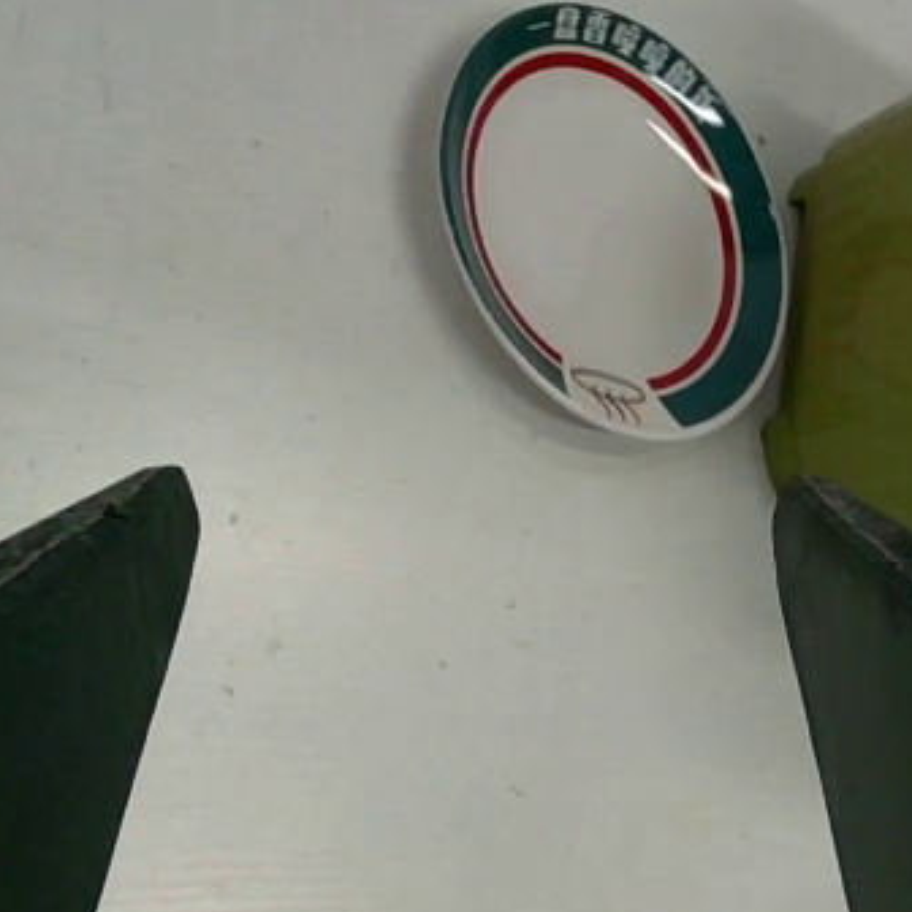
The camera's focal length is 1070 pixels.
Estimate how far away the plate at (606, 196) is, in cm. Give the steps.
True size: about 19.7 cm
Edge pixels: (509, 17), (714, 427)
Size in pixels = sqrt((714 - 509)^2 + (427 - 17)^2) = 458 px
Depth = focal length * true size / size in pixels = 1070 * 19.7 / 458 = 46.0 cm
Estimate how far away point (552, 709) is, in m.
0.412
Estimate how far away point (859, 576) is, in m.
0.112
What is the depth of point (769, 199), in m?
0.527
